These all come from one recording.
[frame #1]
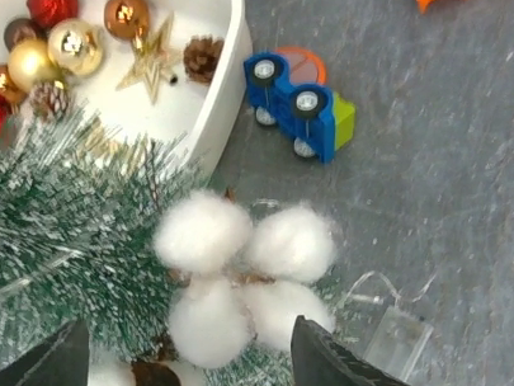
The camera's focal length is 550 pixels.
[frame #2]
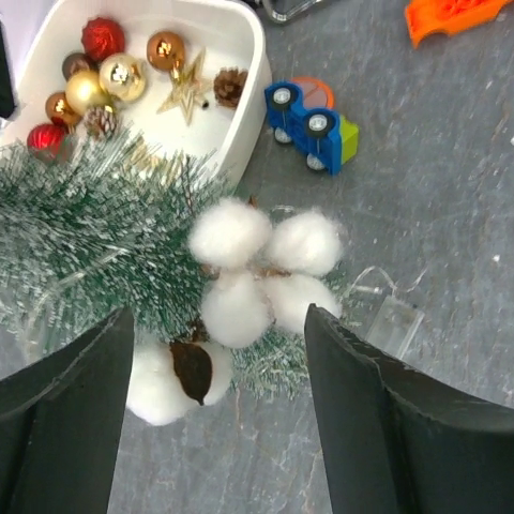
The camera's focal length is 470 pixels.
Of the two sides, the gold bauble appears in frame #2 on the left.
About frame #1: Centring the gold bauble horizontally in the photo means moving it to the right.
